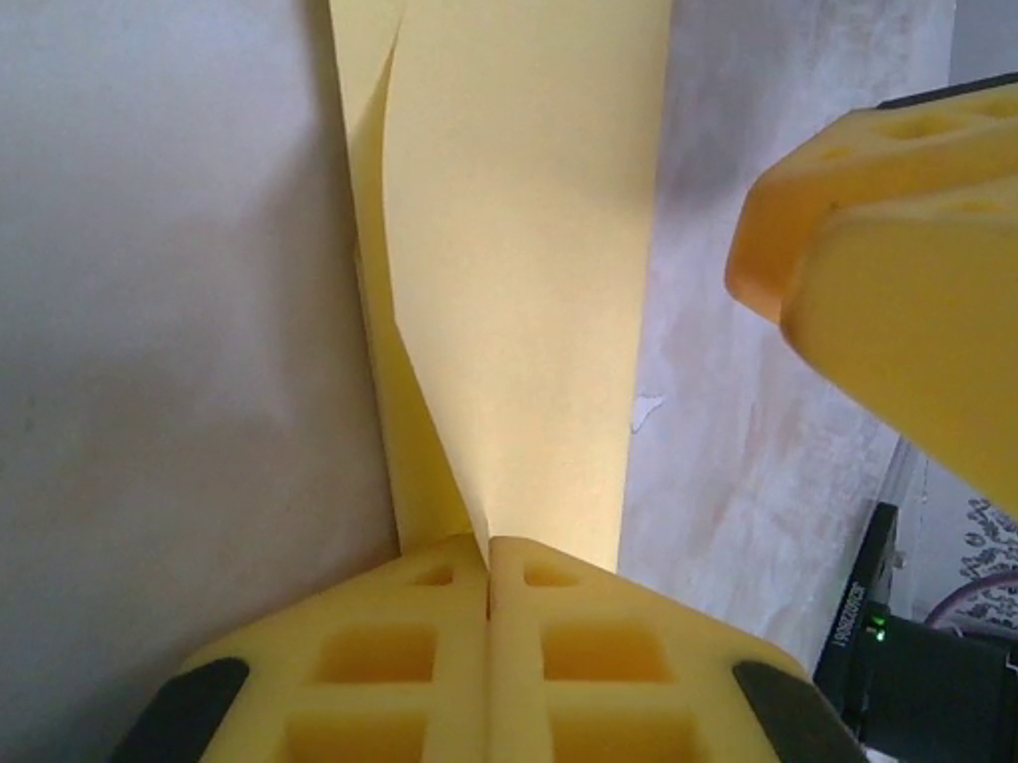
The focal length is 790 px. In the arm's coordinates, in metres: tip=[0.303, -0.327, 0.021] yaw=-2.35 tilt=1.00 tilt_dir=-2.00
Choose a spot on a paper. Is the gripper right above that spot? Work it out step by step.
Paper: pixel (524, 206)
Going straight down, the gripper lands at: (441, 560)
Error right in the image: about 0.014 m
Error up in the image: about 0.043 m
Image right, in the arm's axes = (cos(yaw), sin(yaw)) = (cos(-2.35), sin(-2.35)) = (-0.703, -0.711)
Image up, in the arm's axes = (-sin(yaw), cos(yaw)) = (0.711, -0.703)
Move = error right * image right + error up * image up = 0.014 * (-0.703, -0.711) + 0.043 * (0.711, -0.703) = (0.021, -0.040) m
Target = tip + move = (0.303, -0.327) + (0.021, -0.040) = (0.324, -0.367) m
Length of the move = sqrt(0.021^2 + (-0.040)^2) = 0.045 m
Lined up (within 0.02 m)? 0.045 >= 0.02, so no
